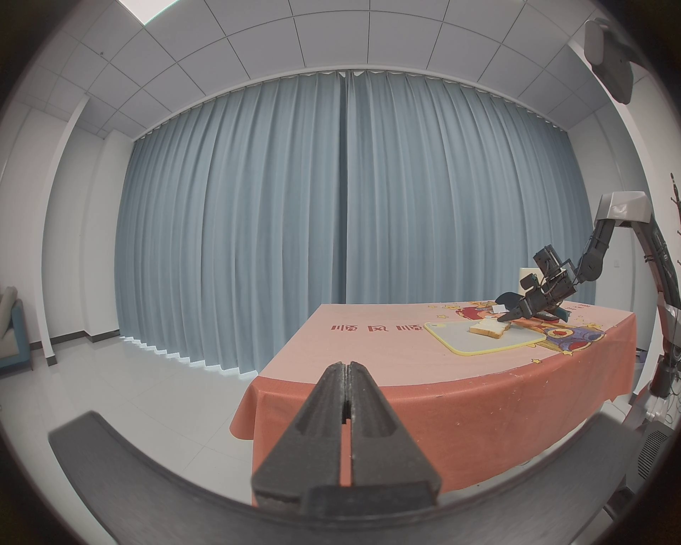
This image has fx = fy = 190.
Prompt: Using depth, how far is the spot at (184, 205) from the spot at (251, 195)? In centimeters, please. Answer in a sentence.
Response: distance from the spot at (184, 205) to the spot at (251, 195) is roughly 74.0 cm

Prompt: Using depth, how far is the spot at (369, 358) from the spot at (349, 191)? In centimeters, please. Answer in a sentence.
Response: distance from the spot at (369, 358) to the spot at (349, 191) is roughly 116.8 cm

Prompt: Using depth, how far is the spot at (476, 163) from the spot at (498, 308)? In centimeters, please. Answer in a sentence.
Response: distance from the spot at (476, 163) to the spot at (498, 308) is roughly 138.0 cm

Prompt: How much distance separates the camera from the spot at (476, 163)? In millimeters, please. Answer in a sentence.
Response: The estimated depth of the spot at (476, 163) from the camera is 1190 mm.

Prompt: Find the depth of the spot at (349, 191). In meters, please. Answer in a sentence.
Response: The camera is separated from the spot at (349, 191) by 1.226 m.

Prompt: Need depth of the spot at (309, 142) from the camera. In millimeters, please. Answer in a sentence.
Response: The depth of the spot at (309, 142) is 1258 mm.

